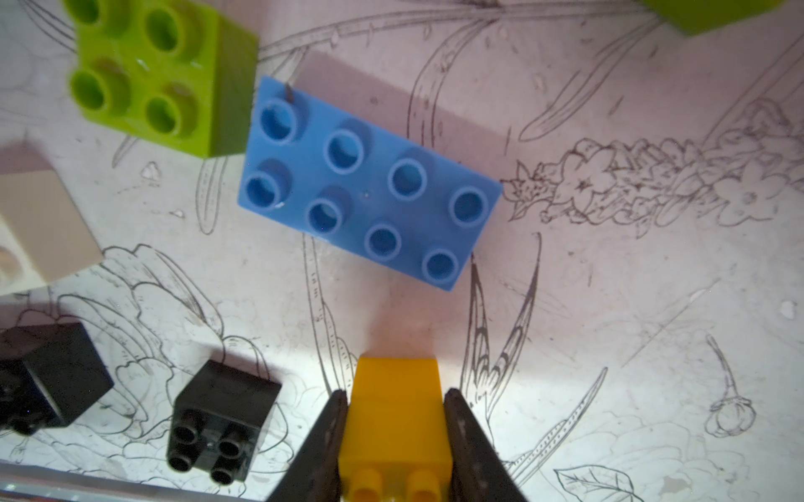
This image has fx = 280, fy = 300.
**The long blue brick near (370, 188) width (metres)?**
0.031 m.

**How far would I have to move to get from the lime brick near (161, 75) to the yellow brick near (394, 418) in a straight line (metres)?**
0.103 m.

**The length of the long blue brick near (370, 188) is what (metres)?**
0.063 m.

